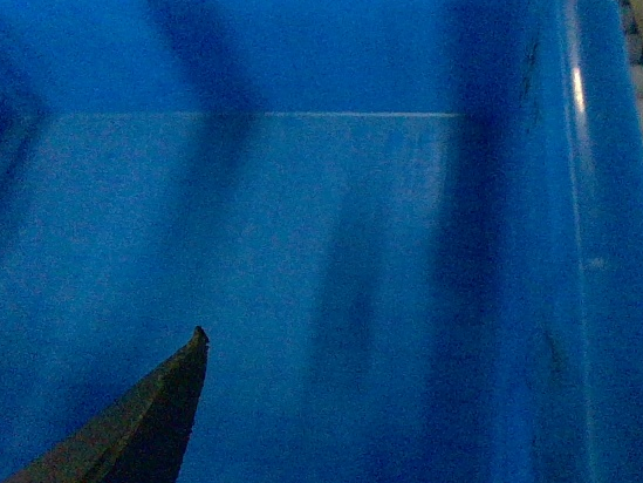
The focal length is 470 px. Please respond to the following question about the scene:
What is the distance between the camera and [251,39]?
11.30 inches

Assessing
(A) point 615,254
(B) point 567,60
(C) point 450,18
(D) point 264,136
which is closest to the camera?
(A) point 615,254

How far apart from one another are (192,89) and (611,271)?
310 millimetres

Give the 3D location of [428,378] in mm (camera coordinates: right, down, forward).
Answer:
(54, 70, 235)

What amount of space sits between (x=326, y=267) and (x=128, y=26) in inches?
7.52

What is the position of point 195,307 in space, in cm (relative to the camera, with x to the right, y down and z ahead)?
(-7.5, 3.9, 28.1)

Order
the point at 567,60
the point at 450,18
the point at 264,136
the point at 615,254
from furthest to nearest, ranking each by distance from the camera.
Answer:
the point at 264,136 > the point at 450,18 > the point at 567,60 > the point at 615,254

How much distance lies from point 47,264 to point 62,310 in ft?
0.132

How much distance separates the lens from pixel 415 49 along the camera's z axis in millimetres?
268

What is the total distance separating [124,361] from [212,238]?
0.291 feet

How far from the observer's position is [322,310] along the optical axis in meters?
0.264

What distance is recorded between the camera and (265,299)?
10.81 inches

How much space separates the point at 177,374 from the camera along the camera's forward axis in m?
0.088

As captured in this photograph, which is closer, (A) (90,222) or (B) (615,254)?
(B) (615,254)

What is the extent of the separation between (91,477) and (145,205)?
0.280 metres

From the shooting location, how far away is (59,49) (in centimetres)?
32.4

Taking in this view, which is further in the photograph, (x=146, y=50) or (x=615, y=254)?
(x=146, y=50)

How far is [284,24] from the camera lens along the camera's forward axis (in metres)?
0.273

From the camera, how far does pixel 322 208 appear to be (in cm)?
29.6

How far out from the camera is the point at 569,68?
0.380 feet

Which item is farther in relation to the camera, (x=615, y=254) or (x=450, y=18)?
(x=450, y=18)

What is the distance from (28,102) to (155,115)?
0.107 meters

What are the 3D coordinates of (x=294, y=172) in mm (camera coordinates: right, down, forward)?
(-18, -46, 313)
